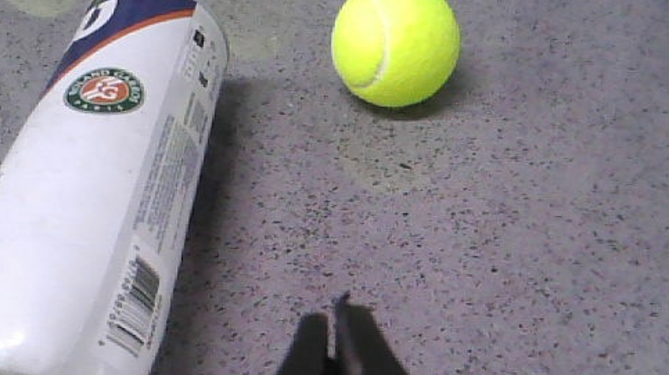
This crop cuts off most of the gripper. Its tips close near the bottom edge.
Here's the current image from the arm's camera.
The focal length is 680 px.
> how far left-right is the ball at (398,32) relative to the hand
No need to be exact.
About 31 mm to the right, I think.
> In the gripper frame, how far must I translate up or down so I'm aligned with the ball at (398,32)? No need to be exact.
Approximately 19 mm up.
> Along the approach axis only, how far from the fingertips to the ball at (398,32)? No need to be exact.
Close to 239 mm.
